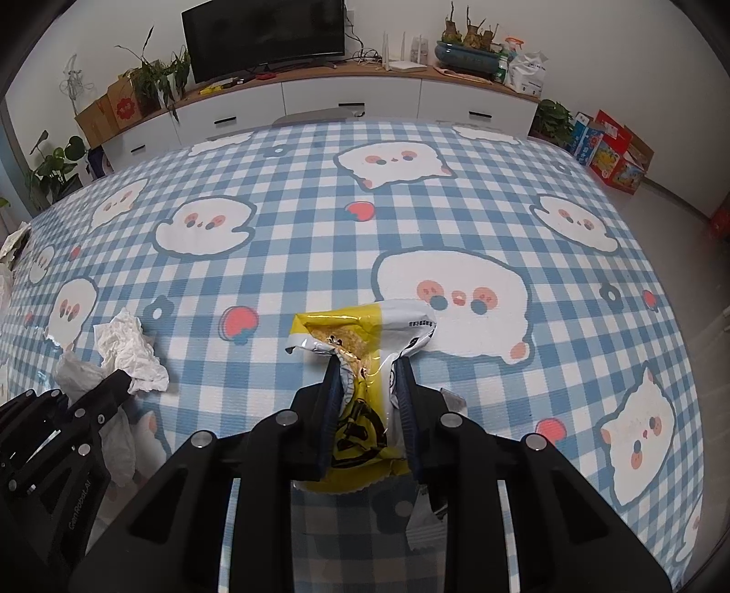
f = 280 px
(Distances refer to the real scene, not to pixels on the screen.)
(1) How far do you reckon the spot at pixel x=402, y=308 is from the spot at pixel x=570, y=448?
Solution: 12.8 centimetres.
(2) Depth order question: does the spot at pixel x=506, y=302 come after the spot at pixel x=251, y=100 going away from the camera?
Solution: No.
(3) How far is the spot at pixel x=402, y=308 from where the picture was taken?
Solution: 12.3 centimetres.
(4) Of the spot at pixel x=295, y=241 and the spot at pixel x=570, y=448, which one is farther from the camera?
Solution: The spot at pixel x=295, y=241.
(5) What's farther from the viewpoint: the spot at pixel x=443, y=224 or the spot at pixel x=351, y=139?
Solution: The spot at pixel x=351, y=139.
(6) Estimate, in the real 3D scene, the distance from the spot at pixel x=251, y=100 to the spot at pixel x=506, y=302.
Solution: 126.0 centimetres.
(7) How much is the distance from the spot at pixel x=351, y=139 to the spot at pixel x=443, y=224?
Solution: 15.4 centimetres.
